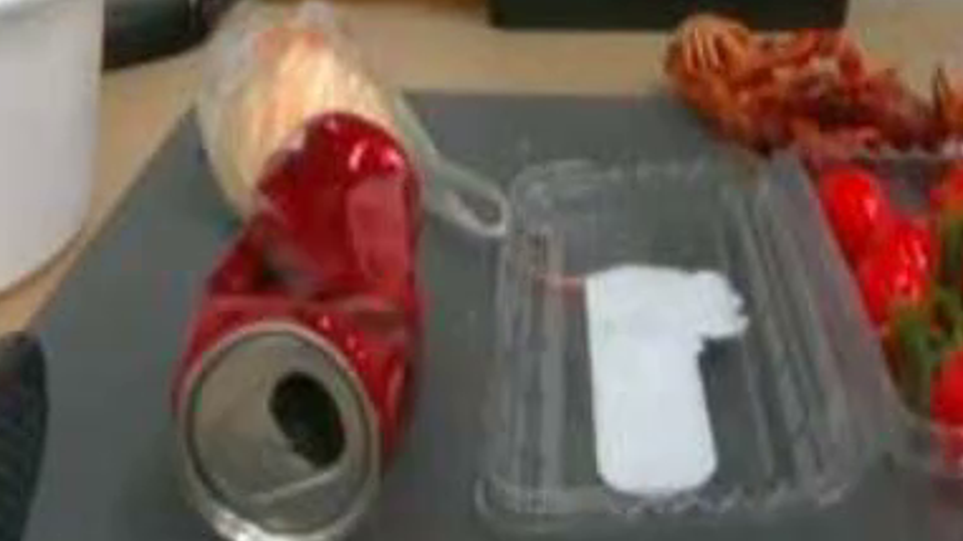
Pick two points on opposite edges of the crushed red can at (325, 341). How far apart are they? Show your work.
Real span ≈ 6.0 cm
Edges: (203, 301), (416, 372)
Span in pixels = √((416 - 203)² + (372 - 301)²) = 225 px
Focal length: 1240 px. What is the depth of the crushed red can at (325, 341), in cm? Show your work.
Distance = focal length · real span / span in pixels = 1240 · 6.0 / 225 = 33.1 cm
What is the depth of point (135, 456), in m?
0.374
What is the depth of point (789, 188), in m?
0.459
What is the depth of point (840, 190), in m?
0.475
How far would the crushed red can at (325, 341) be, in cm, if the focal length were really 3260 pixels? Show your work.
Distance = focal length · real span / span in pixels = 3260 · 6.0 / 225 = 86.9 cm
